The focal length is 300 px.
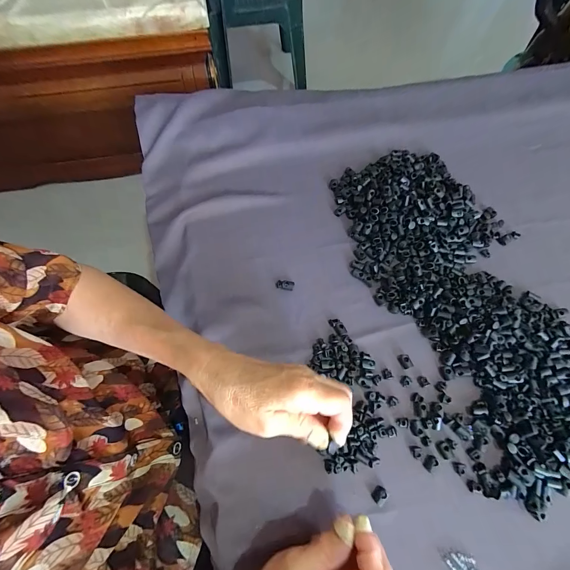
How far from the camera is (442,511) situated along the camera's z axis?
27.8cm

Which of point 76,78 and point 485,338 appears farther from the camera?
point 76,78

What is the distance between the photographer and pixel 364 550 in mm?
216

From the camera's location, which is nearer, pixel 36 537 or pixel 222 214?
pixel 36 537

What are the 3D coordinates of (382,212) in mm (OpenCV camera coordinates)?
(126, -93, 387)

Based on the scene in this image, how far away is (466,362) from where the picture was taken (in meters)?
0.32

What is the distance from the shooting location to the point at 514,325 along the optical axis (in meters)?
0.34

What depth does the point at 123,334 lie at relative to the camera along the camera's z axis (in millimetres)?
280

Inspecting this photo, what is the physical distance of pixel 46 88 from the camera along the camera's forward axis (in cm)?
83.6

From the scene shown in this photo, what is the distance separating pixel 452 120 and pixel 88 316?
1.937 ft

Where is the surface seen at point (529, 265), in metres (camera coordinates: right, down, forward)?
(0.313, -0.025, 0.385)

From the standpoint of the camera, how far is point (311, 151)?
0.45 metres

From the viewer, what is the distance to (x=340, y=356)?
326 mm

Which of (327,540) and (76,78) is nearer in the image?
(327,540)

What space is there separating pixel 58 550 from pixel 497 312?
0.47 meters

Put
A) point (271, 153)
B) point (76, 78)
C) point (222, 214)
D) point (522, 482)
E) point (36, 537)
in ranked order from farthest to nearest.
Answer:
1. point (76, 78)
2. point (271, 153)
3. point (222, 214)
4. point (522, 482)
5. point (36, 537)

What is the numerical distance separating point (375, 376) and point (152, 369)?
0.28 m

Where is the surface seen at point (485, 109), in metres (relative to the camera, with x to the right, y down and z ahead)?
(0.335, -0.293, 0.501)

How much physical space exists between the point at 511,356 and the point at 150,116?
572 millimetres

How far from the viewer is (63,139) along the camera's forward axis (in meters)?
0.99

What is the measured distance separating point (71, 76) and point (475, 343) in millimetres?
1116

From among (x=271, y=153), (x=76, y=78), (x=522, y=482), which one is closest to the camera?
(x=522, y=482)

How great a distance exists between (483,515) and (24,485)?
386mm
